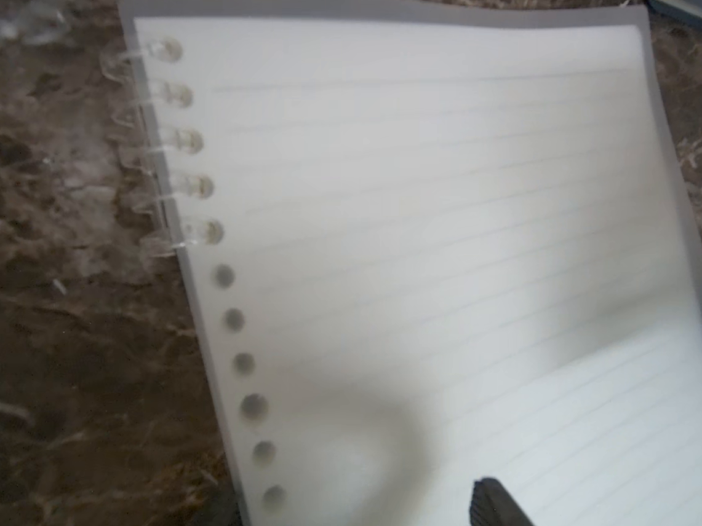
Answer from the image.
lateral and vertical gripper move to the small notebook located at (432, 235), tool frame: 2.1 centimeters right, 4.3 centimeters up.
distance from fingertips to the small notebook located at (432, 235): 6.6 centimeters.
